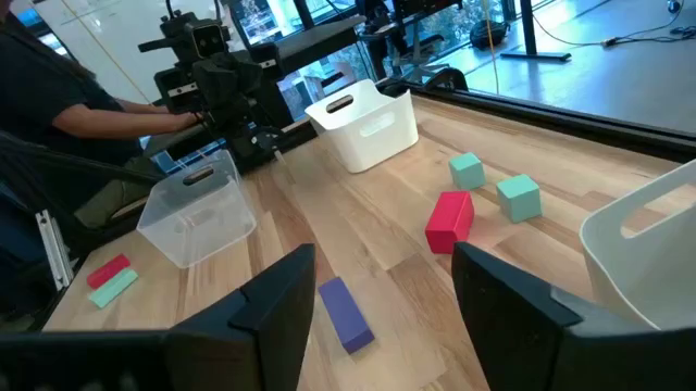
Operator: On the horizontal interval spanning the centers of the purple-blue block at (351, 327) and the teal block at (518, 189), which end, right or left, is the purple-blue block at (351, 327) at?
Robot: left
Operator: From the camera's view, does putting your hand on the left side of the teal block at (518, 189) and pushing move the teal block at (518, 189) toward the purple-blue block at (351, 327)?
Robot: no
